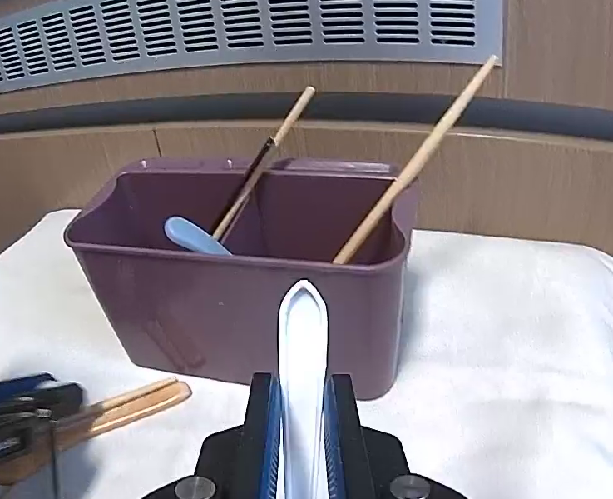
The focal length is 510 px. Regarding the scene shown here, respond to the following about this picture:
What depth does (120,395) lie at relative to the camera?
0.30 m

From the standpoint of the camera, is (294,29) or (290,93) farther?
(290,93)

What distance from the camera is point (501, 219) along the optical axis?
1.245 feet

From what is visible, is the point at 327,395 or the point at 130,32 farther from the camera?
the point at 130,32

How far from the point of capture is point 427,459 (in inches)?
9.82

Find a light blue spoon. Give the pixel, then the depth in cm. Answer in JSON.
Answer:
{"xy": [190, 236], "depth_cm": 24.2}

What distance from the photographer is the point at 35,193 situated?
537 mm

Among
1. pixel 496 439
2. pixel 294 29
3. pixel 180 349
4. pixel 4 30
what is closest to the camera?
pixel 496 439

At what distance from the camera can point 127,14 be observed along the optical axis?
14.51 inches

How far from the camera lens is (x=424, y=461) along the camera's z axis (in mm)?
249

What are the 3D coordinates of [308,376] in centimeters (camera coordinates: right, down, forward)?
(0.0, 3.2, 12.8)

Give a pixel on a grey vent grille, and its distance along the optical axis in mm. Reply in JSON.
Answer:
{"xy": [219, 23], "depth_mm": 354}

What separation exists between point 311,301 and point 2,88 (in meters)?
0.48

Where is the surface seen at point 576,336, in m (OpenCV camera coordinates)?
(0.169, 0.054, 0.285)

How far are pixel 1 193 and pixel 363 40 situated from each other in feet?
1.59

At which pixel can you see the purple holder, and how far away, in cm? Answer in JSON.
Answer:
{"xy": [219, 323], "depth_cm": 27.2}

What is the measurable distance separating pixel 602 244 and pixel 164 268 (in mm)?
327

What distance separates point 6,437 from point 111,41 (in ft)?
1.08

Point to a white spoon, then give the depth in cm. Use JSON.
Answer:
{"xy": [301, 441], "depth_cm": 12.3}

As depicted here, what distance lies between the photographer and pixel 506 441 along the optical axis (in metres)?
0.24

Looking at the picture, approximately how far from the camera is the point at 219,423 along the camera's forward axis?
0.28m
